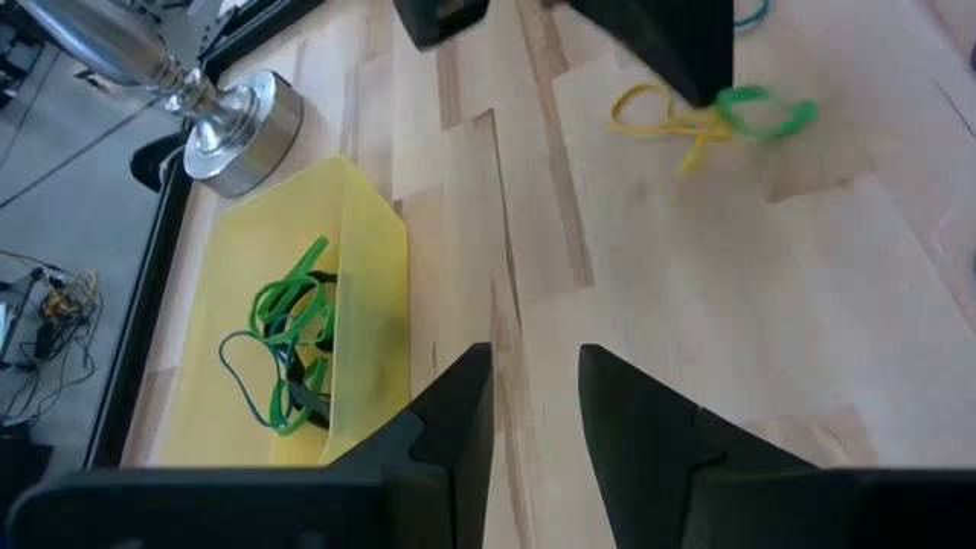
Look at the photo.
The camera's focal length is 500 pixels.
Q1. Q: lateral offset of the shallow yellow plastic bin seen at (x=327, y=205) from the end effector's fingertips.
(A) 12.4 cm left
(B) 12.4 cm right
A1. A

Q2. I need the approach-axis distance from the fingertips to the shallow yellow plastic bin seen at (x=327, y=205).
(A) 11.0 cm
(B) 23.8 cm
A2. B

